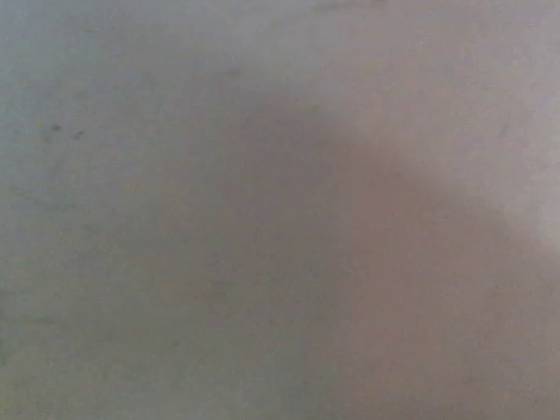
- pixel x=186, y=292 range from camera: 5cm
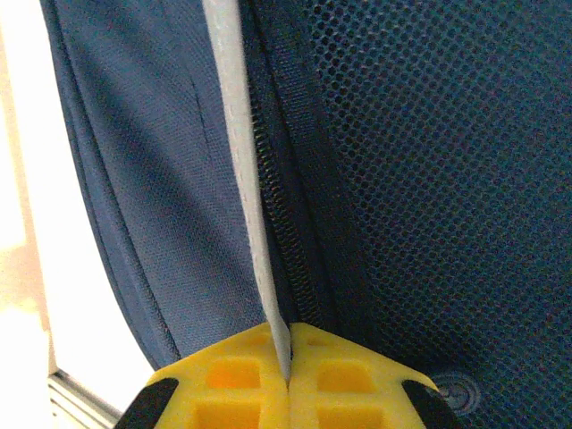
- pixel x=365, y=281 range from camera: 9cm
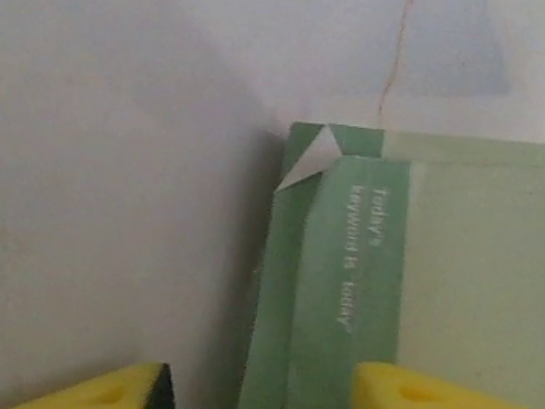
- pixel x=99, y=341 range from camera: 9cm
